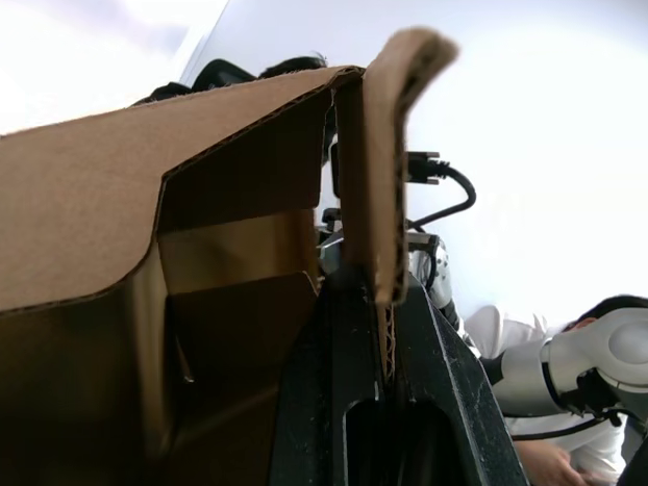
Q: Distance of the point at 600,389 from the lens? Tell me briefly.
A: In camera coordinates, the point at 600,389 has a depth of 12.1 in.
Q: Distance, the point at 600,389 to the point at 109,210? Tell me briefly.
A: As the crow flies, the point at 600,389 to the point at 109,210 is 14.3 in.
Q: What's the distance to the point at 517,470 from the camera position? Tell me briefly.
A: From the lens, the point at 517,470 is about 2.2 in away.
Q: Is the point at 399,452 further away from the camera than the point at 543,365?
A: No.
